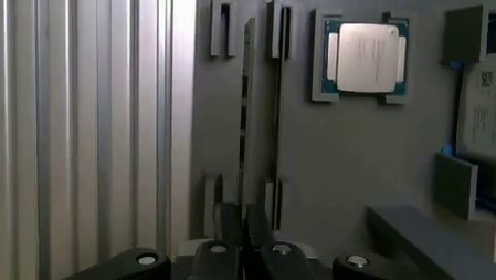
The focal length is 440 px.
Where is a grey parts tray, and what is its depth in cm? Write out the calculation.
Position in the image: (286, 148)
Edges: (194, 115), (453, 128)
Apparent size = √((453 - 194)² + (128 - 115)²) = 259 px
Physical size ≈ 17.1 cm
Depth = focal length × physical size / apparent size = 440 × 17.1 / 259 = 29.1 cm
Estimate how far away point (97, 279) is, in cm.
9.3
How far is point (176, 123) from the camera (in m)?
0.285
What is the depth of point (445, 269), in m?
0.195
